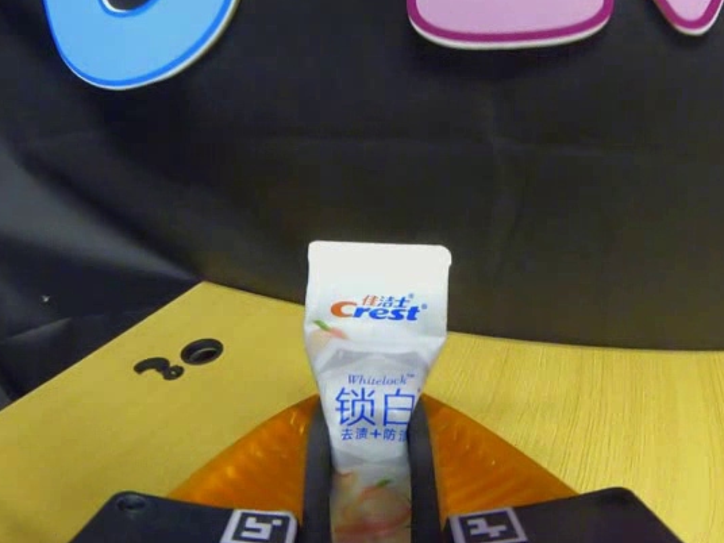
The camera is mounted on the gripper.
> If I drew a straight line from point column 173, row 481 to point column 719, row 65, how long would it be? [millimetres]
My estimate is 507 millimetres.
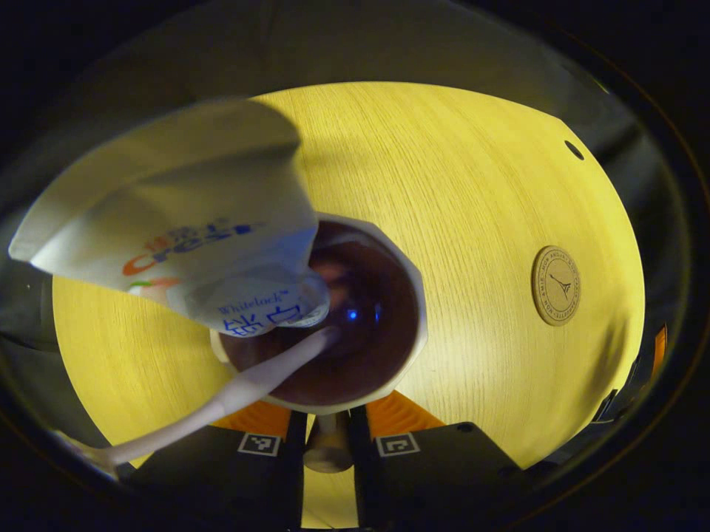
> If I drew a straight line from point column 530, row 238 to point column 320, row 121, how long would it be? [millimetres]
My estimate is 261 millimetres.
